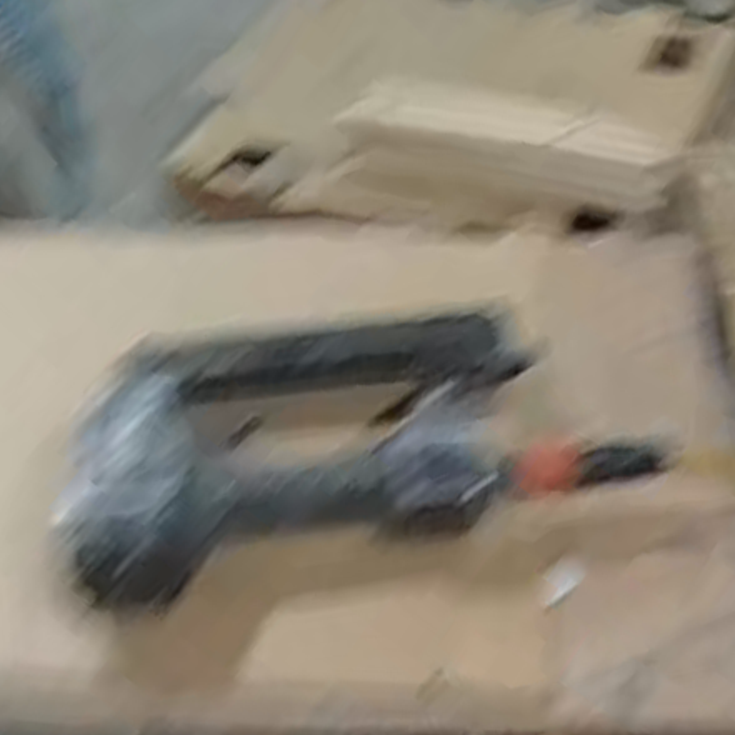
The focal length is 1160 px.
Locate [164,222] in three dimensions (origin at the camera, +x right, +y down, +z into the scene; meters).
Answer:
(-0.488, -0.348, 2.820)

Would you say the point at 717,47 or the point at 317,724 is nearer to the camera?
the point at 317,724

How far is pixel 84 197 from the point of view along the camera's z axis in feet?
4.984

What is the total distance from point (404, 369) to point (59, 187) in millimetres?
1004

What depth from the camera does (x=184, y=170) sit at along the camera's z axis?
2.816 meters

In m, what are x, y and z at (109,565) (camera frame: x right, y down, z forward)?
(-0.114, 0.088, 0.515)

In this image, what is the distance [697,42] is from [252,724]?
231.2 cm

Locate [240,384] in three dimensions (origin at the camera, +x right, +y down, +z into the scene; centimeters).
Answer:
(-6.6, 0.9, 60.9)

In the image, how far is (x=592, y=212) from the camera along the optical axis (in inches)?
86.08

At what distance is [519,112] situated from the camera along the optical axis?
2.163m

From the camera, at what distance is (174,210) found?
112.34 inches

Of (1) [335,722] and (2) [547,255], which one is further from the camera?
(2) [547,255]

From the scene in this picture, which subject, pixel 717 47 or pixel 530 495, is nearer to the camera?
pixel 530 495

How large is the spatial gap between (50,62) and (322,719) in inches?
43.35

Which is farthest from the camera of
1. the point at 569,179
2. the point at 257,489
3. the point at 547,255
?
the point at 569,179

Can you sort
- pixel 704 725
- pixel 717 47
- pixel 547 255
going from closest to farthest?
pixel 704 725
pixel 547 255
pixel 717 47

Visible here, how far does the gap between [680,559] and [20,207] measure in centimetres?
119.7

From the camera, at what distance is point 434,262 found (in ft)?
2.517

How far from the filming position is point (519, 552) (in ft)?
1.835

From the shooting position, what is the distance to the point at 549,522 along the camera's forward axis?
0.562m

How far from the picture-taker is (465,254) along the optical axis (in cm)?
76.4

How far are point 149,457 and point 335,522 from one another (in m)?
0.098

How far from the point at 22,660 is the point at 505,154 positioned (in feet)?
5.921
